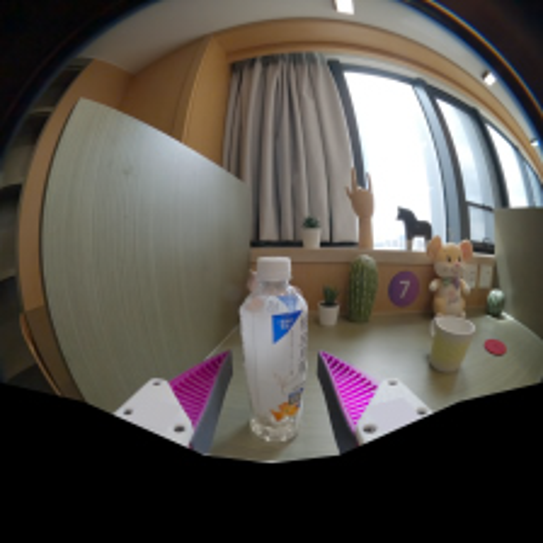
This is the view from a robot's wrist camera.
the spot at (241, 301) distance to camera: 60.1 centimetres
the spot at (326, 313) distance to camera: 54.3 centimetres
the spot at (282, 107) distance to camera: 84.4 centimetres
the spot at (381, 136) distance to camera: 103.0 centimetres
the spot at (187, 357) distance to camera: 32.9 centimetres
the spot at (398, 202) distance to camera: 109.1 centimetres
